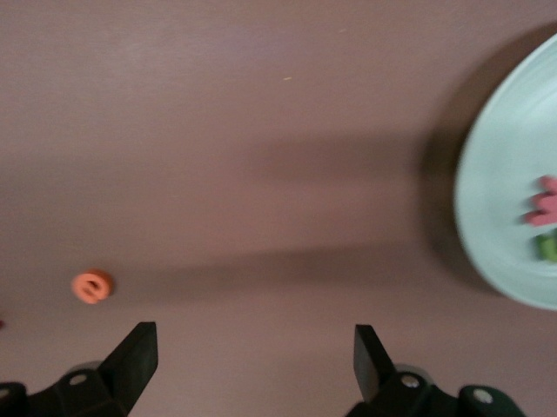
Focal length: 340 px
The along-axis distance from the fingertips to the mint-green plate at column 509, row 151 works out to 0.069 m.
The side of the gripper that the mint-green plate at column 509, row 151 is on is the right.
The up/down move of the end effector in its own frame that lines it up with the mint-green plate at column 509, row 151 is 0.091 m up.
